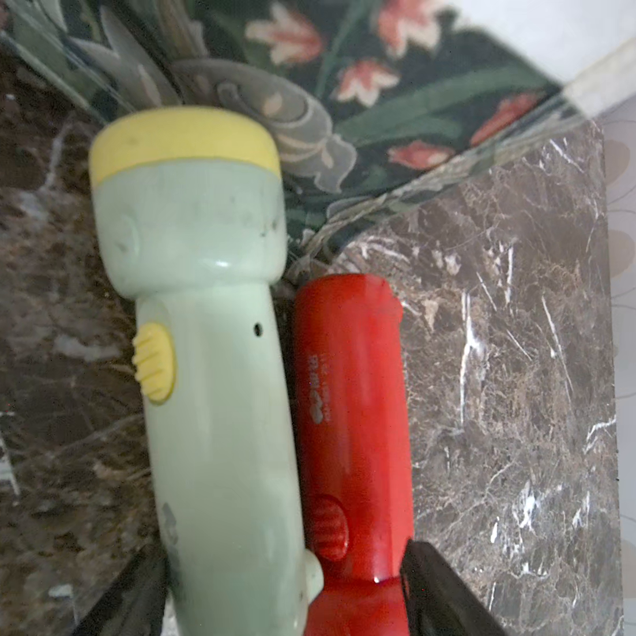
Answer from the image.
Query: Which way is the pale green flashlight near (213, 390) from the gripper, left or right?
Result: left
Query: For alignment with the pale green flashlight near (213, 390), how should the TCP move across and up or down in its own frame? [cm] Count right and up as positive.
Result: -1.5, 4.1
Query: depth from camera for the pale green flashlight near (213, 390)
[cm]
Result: 8.6
